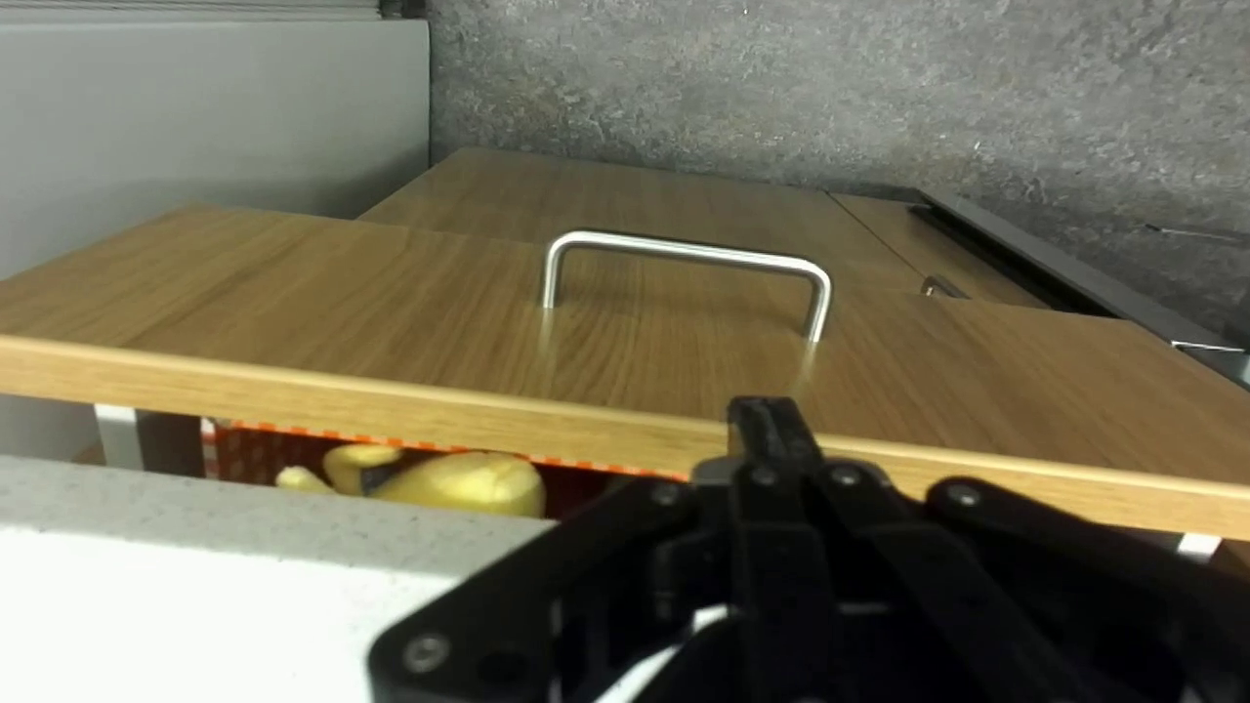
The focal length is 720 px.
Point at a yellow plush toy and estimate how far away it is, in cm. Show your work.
Location: (483, 481)
Opposite edges: (324, 464), (543, 488)
Size in pixels = √((543 - 324)² + (488 - 464)²) = 220 px
Actual size ≈ 7.5 cm
Depth = focal length × actual size / size in pixels = 720 × 7.5 / 220 = 24.5 cm
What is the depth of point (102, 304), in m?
0.223
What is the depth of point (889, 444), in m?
0.204
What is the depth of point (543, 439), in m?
0.204
